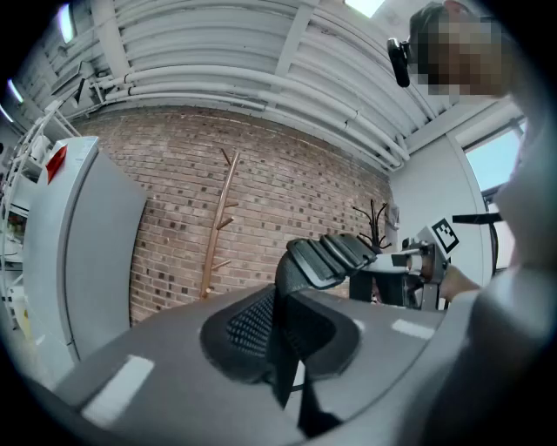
which one closer to camera, point <187, 195> or the coat rack near <218, 229>?
coat rack near <218, 229>
Which is nearer to us in this shot, point <170, 183> or point <372, 311>?
point <372, 311>
I need to know: is point <298, 154> over 2400 mm from the camera? (yes/no)
No
Can you tell how far point <244, 266> is from the camera in mm? Number only.
832
How far back from the lens is point <359, 229> in mm? Number only.
1181
Not the pixel distance, the real one: how far is point <244, 266> from point <359, 229> in mm? Number only.
1120
